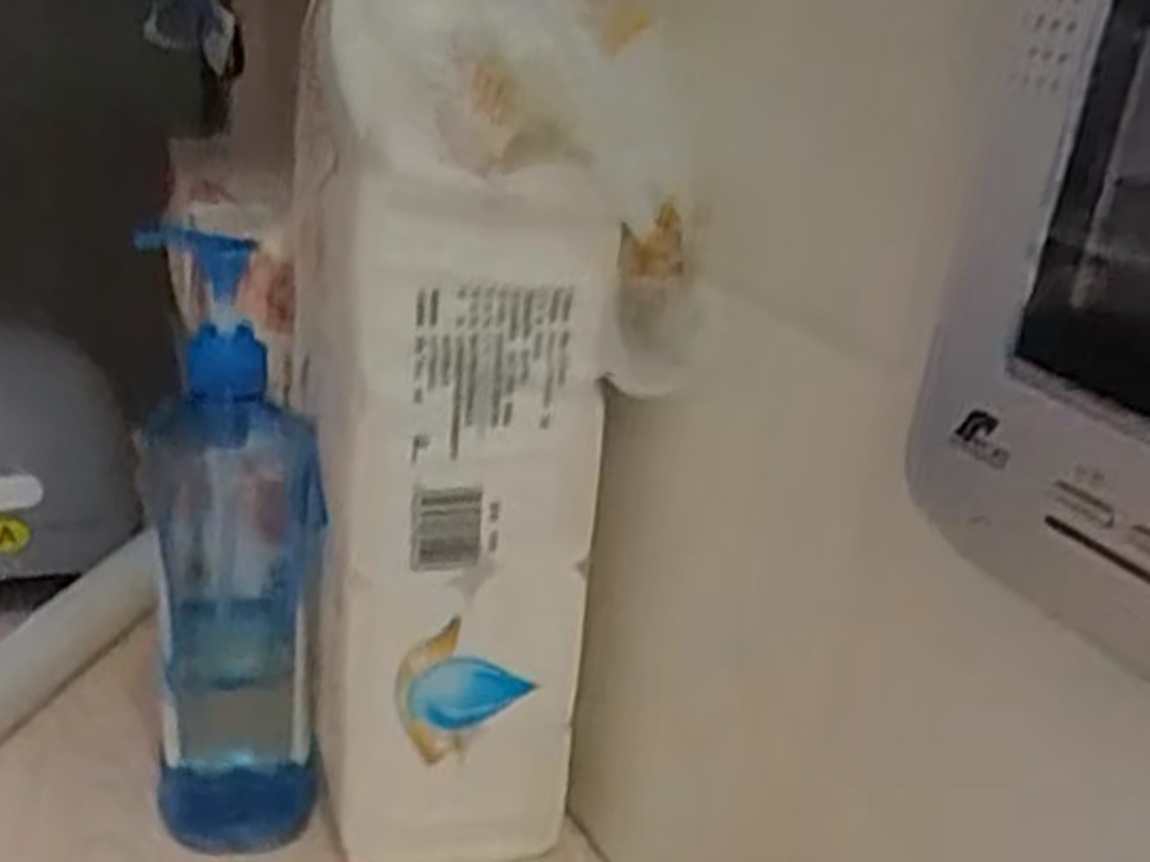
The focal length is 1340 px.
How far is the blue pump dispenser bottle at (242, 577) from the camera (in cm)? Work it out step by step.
Opposite edges: (214, 231), (246, 853)
True size: about 29.5 cm
Size in the image = sqrt((246 - 214)^2 + (853 - 231)^2) = 623 px
Distance from the camera = focal length * true size / size in the image = 1340 * 29.5 / 623 = 63.5 cm
